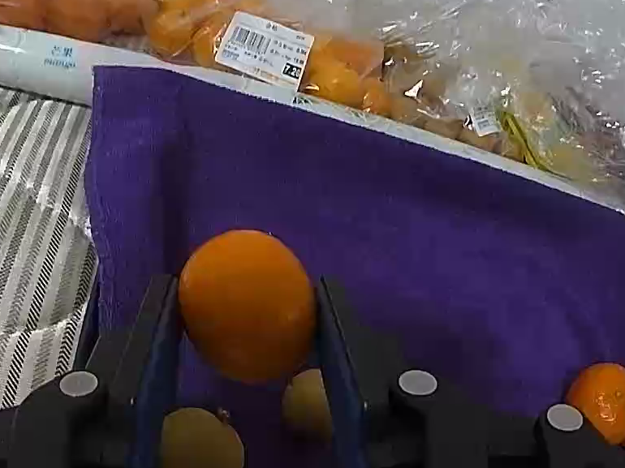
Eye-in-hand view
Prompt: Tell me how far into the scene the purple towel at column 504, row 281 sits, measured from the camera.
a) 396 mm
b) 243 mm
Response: b

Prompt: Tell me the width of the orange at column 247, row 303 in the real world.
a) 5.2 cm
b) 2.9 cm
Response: b

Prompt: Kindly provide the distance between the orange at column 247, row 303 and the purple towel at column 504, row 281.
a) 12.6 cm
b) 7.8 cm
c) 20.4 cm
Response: c

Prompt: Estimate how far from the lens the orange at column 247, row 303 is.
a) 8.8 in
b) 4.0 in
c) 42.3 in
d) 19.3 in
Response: b

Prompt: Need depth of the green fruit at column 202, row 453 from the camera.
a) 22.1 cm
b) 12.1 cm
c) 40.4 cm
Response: b

